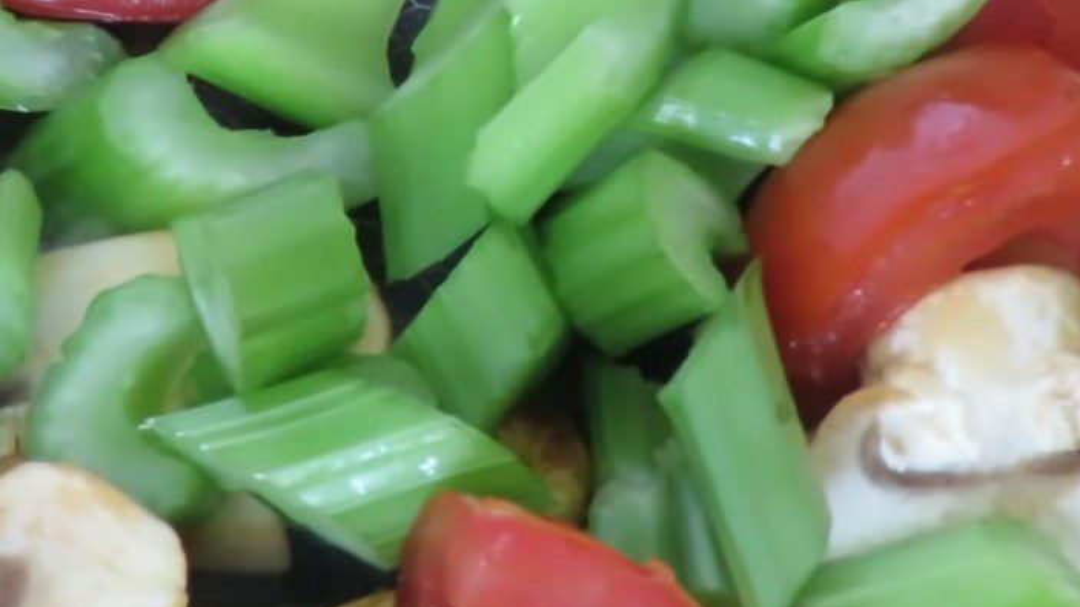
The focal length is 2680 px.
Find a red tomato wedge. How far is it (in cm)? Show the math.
Pixel: (919, 195)
Endpoints: (771, 309), (1079, 76)
Size in the image = sqrt((1079 - 771)**2 + (309 - 76)**2) = 386 px
Real size ~ 3.2 cm
Depth = focal length * real size / size in the image = 2680 * 3.2 / 386 = 22.2 cm
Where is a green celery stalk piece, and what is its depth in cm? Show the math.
Pixel: (344, 455)
Endpoints: (145, 424), (544, 486)
Size in the image = sqrt((544 - 145)**2 + (486 - 424)**2) = 404 px
Real size ~ 3.2 cm
Depth = focal length * real size / size in the image = 2680 * 3.2 / 404 = 21.2 cm
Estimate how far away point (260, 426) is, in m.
0.215
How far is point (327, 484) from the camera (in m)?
0.213
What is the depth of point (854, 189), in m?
0.222
